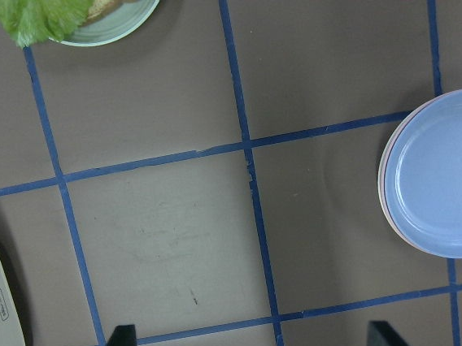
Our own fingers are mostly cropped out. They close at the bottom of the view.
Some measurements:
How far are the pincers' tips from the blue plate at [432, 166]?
approx 409 mm
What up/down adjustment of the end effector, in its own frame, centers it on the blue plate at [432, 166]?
59 mm up
